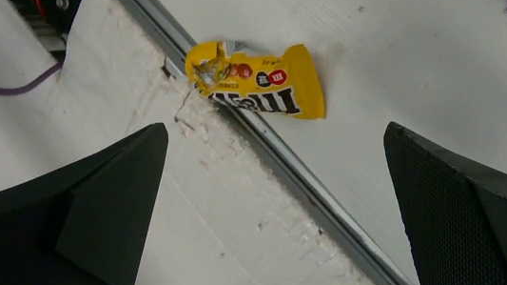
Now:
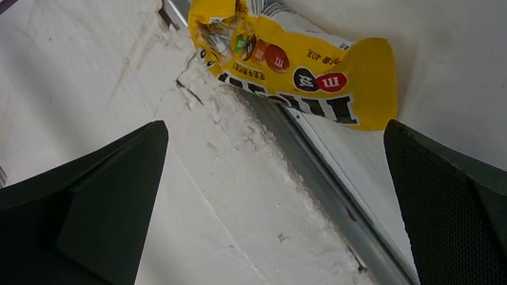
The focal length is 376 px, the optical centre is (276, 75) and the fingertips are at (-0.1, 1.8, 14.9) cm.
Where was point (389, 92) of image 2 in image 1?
[314, 83]
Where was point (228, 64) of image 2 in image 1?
[214, 87]
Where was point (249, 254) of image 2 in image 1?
[237, 255]
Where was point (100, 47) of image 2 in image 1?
[111, 106]
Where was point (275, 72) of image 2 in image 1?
[244, 80]
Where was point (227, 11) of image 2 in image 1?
[211, 54]
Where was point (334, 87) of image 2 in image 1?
[280, 80]
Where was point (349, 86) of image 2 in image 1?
[289, 79]
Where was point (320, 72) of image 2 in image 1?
[270, 71]
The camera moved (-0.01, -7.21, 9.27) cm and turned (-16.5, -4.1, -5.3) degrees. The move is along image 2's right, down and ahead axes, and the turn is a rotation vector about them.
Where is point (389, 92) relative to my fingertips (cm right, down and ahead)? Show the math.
In image 1: (314, 83)
Lens distortion: small
Corrected for the turn = (314, 83) rotated by (16.5, 4.1, 5.3) degrees = (348, -23)
Disparity in y = -23 - 92 = -115 px
Pixels from centre = -23 - 75 = -98 px
Depth = (focal length * move down - pixels from centre * move ahead) / disparity = (376 * (-7.21) - (-98) * 9.27) / (-115) = (-2710.96 - (-908.46)) / (-115) = -1802.5 / (-115) = 15.7 cm
Right of the camera = (x - centre x) * depth / focal length = (389 - 276) * 15.7 / 376 = 4.7 cm
Down from the camera = (y - centre y) * depth / focal length = (92 - 75) * 15.7 / 376 = 0.7 cm
From the fingertips = (right, down, depth) - fingertips = (4.7, 0.7, 15.7) - (-0.1, 1.8, 14.9) = (4.8, -1.1, 0.8) cm
Between the fingers? maybe
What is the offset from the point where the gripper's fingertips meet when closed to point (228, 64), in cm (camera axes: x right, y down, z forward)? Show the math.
In image 1: (214, 87)
Lens distortion: small
Corrected for the turn = (214, 87) rotated by (16.5, 4.1, 5.3) degrees = (244, -28)
Disparity in y = -28 - 64 = -92 px
Pixels from centre = -28 - 75 = -103 px
Depth = (focal length * move down - pixels from centre * move ahead) / disparity = (376 * (-7.21) - (-103) * 9.27) / (-92) = (-2710.96 - (-954.81)) / (-92) = -1756.15 / (-92) = 19.1 cm
Right of the camera = (x - centre x) * depth / focal length = (228 - 276) * 19.1 / 376 = -2.4 cm
Down from the camera = (y - centre y) * depth / focal length = (64 - 75) * 19.1 / 376 = -0.6 cm
From the fingertips = (right, down, depth) - fingertips = (-2.4, -0.6, 19.1) - (-0.1, 1.8, 14.9) = (-2.3, -2.4, 4.2) cm
Between the fingers? no
